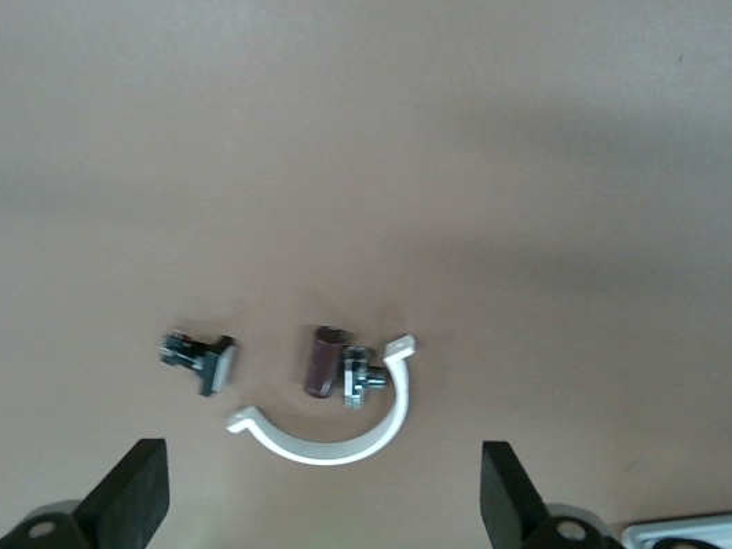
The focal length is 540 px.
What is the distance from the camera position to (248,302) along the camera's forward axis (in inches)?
19.13

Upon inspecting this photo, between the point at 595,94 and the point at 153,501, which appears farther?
the point at 595,94

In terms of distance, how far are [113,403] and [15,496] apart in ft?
0.620

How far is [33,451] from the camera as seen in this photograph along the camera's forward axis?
56.5 centimetres

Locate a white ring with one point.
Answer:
(328, 450)

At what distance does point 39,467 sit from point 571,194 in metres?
0.608

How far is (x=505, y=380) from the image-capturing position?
1.663 ft

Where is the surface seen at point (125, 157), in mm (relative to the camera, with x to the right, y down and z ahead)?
(-200, -98, 439)

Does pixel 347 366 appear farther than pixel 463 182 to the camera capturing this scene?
Yes

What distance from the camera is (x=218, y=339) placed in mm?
500

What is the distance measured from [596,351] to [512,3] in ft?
1.006

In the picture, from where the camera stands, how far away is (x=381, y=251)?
1.515 feet

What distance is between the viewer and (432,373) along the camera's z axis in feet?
1.664

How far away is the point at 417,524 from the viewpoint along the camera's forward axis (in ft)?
1.909

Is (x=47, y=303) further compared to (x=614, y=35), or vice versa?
(x=47, y=303)

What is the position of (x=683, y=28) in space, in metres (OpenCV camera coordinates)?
(0.231, -0.180, 0.387)

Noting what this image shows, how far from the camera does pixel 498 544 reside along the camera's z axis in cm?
13.5

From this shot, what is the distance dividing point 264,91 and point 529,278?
27.1 cm
